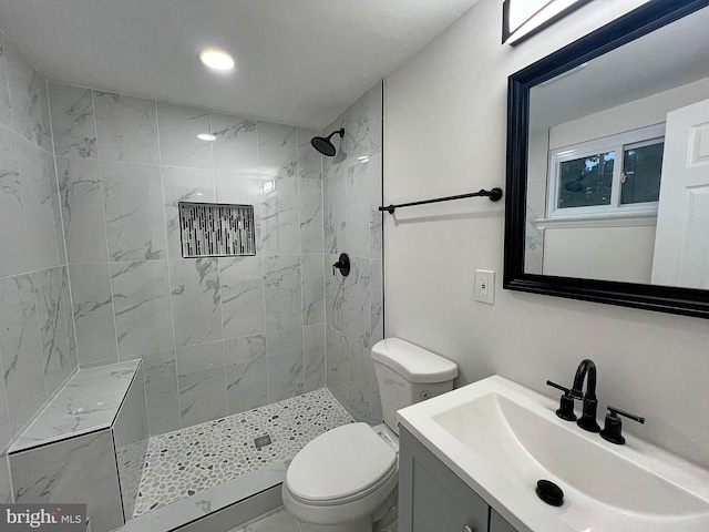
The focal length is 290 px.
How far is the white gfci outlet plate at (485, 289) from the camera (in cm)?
111.9
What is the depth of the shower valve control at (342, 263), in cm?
209.6
